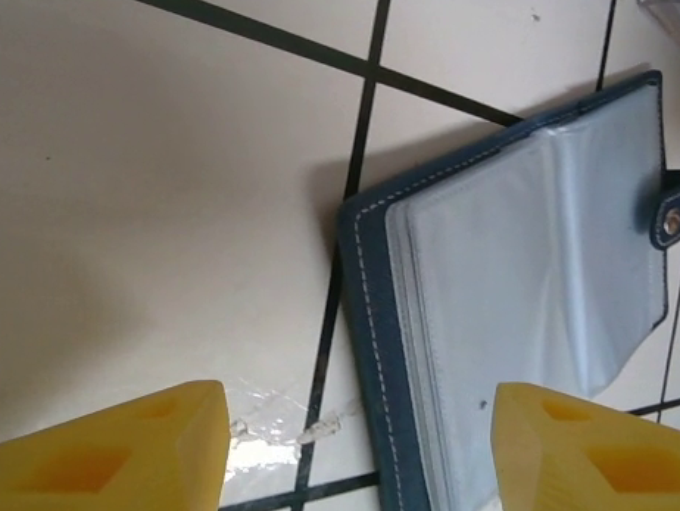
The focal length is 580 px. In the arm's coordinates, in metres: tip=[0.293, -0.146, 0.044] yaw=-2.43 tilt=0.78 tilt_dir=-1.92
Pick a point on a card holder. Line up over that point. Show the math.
Card holder: pixel (507, 262)
Where the gripper would land: (246, 345)
Error right in the picture ≈ 0.075 m
Error up in the picture ≈ 0.008 m
Picture right, in the arm's axes = (cos(yaw), sin(yaw)) = (cos(-2.43), sin(-2.43)) = (-0.757, -0.653)
Picture up, in the arm's axes = (-sin(yaw), cos(yaw)) = (0.653, -0.757)
Move = error right * picture right + error up * picture up = 0.075 * (-0.757, -0.653) + 0.008 * (0.653, -0.757) = (-0.052, -0.055) m
Target = tip + move = (0.293, -0.146) + (-0.052, -0.055) = (0.241, -0.201) m
Distance to move = sqrt((-0.052)^2 + (-0.055)^2) = 0.076 m
Lined up before moving (within 0.02 m)? 0.076 >= 0.02, so no
